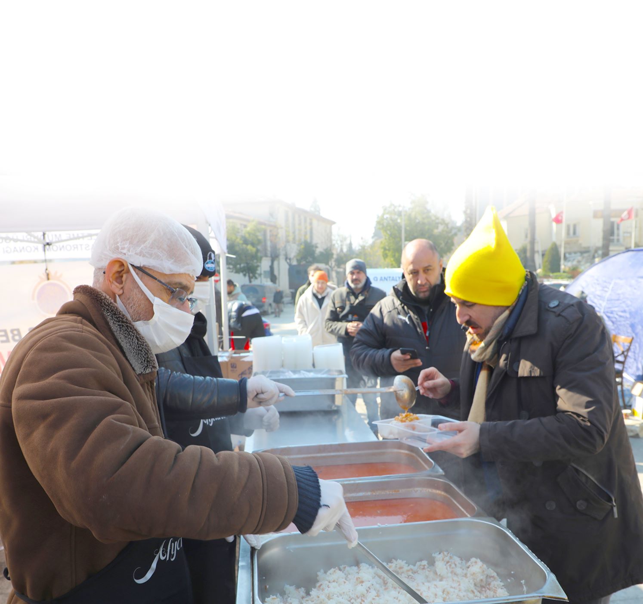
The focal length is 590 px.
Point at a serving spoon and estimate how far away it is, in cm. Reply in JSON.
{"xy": [398, 388], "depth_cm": 183.6}
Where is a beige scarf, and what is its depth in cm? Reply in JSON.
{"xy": [487, 363], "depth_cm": 145.7}
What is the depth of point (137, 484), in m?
0.884
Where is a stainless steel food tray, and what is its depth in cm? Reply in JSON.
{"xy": [360, 456], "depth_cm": 178.6}
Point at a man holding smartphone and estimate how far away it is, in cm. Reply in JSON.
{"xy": [412, 330], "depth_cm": 230.4}
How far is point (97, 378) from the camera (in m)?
0.926
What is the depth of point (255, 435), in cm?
194.0
